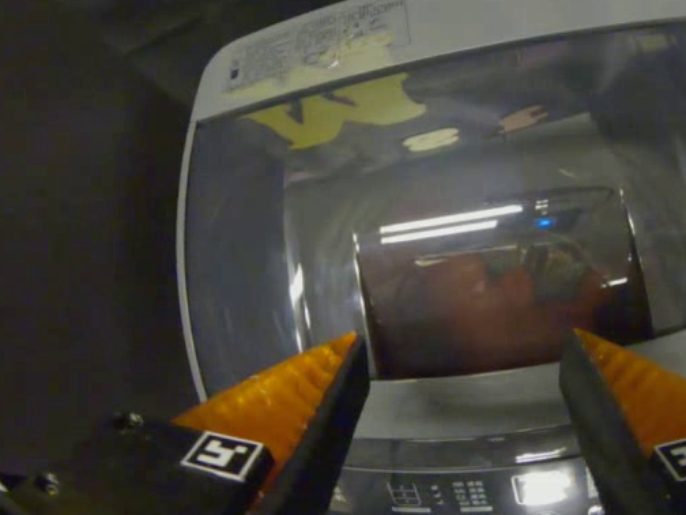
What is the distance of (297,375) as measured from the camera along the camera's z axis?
0.451 feet

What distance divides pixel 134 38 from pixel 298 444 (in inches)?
28.90

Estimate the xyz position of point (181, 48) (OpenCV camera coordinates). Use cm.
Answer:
(-30.7, -37.7, 63.9)

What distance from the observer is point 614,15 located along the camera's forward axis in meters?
0.142

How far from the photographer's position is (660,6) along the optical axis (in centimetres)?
13.2

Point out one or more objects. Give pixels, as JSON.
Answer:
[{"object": "top-loading washing machine", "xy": [516, 220]}]

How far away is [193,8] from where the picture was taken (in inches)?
21.53

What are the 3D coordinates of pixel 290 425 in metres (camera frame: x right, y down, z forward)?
(-0.017, 0.052, 0.109)

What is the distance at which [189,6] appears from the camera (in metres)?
0.539

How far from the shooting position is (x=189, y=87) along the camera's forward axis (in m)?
0.770

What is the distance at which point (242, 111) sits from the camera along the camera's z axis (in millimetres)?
216

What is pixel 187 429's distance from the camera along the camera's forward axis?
9.4 cm
